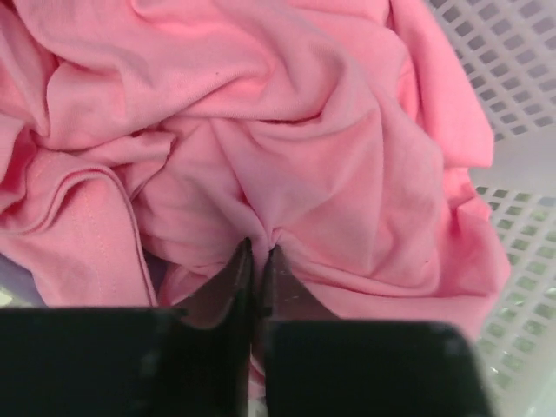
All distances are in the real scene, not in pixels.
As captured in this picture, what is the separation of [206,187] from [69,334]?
0.11 meters

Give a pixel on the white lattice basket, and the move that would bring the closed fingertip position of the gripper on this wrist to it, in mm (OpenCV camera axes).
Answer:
(512,95), offset (139, -83, 41)

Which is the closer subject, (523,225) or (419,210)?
(419,210)

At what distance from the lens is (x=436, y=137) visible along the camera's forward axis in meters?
0.20

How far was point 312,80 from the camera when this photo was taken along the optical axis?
13.0 centimetres

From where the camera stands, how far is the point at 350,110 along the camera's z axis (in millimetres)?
134

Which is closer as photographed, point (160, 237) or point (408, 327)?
point (408, 327)

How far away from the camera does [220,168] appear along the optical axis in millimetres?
139

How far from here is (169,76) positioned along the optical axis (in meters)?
0.12

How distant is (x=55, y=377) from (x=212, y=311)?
48 millimetres

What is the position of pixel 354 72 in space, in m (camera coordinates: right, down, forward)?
(0.030, -0.054, 0.132)

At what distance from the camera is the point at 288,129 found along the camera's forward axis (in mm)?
134

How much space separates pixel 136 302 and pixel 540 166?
0.772 feet

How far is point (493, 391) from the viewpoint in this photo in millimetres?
163

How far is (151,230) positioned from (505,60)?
7.70 inches

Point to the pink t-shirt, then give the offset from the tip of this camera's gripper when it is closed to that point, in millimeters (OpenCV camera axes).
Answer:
(287, 130), offset (10, -49, -16)

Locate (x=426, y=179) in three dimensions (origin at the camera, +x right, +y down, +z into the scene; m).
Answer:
(0.069, -0.014, 0.156)

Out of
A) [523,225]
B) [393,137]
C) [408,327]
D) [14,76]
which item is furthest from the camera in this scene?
[523,225]

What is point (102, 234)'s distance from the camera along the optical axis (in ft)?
0.42
